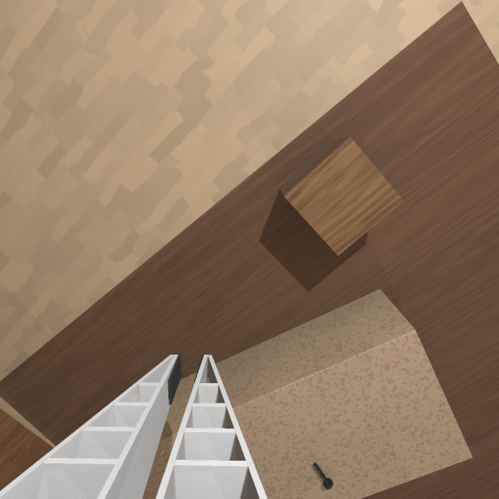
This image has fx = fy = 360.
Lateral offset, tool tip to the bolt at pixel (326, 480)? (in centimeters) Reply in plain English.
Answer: In the left-right direction, the bolt at pixel (326, 480) is displaced from the claw by 8.2 cm to the right.
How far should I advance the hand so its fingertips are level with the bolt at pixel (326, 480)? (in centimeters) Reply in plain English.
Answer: Along where the gripper points, the separation between its tips and the bolt at pixel (326, 480) is 7.9 cm.
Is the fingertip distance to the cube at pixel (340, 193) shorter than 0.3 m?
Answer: yes
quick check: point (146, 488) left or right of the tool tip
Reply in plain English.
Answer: To reach point (146, 488), the hand has to go left.
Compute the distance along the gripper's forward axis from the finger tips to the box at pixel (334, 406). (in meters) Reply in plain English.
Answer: Ignoring sideways offset, the box at pixel (334, 406) is ahead of the fingertips along the approach axis by 0.082 m.
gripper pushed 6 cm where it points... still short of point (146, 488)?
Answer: yes
